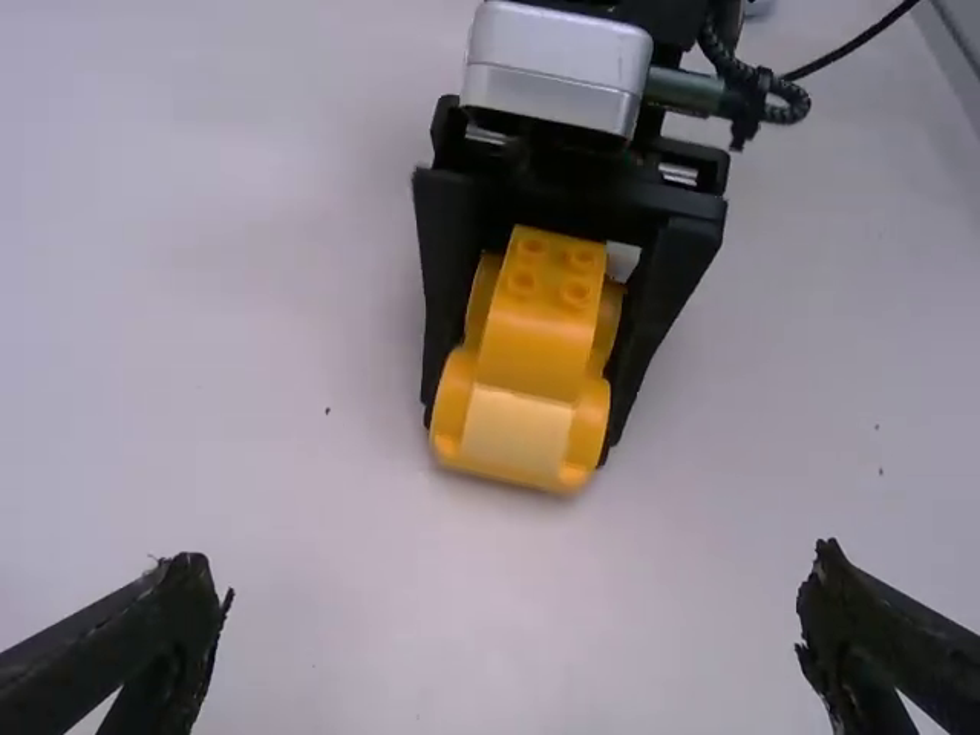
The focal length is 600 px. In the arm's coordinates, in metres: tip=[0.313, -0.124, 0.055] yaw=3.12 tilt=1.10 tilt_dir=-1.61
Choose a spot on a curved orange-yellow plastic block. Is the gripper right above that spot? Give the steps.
Curved orange-yellow plastic block: pixel (522, 398)
Where the gripper would land: (497, 691)
Offset right in the image ≈ 0.007 m
Offset up in the image ≈ 0.077 m
Image right, in the arm's axes = (cos(yaw), sin(yaw)) = (cos(3.12), sin(3.12)) = (-1.000, 0.022)
Image up, in the arm's axes = (-sin(yaw), cos(yaw)) = (-0.022, -1.000)
Move = offset right × image right + offset up × image up = 0.007 × (-1.000, 0.022) + 0.077 × (-0.022, -1.000) = (-0.009, -0.077) m
Target = tip + move = (0.313, -0.124) + (-0.009, -0.077) = (0.304, -0.201) m
Distance to move = √((-0.009)² + (-0.077)²) = 0.078 m
Lined up (within 0.02 m)? 0.078 ≥ 0.02, so no
